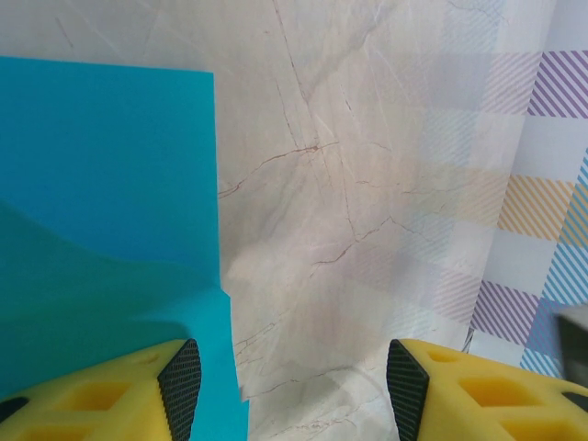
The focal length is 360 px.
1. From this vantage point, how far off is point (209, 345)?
102 mm
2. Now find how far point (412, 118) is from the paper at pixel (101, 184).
154 mm
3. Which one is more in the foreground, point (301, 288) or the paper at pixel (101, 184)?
The paper at pixel (101, 184)
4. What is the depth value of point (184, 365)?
82 mm
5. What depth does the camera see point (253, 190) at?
103 mm
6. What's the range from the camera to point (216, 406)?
112 mm
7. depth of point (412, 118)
179 mm
